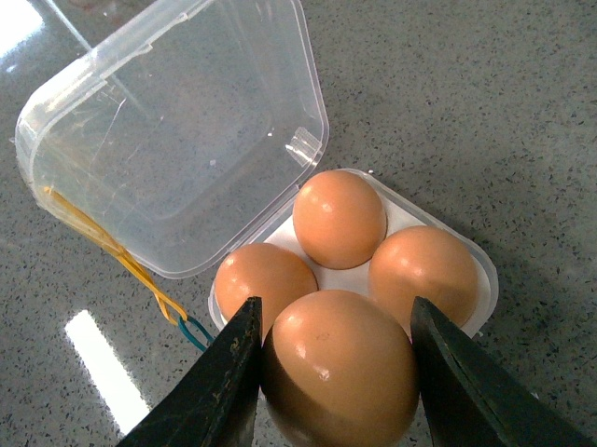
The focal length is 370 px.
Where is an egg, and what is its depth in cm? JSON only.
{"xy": [340, 386], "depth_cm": 8.1}
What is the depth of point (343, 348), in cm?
8.4
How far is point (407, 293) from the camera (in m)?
0.14
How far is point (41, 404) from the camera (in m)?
0.21
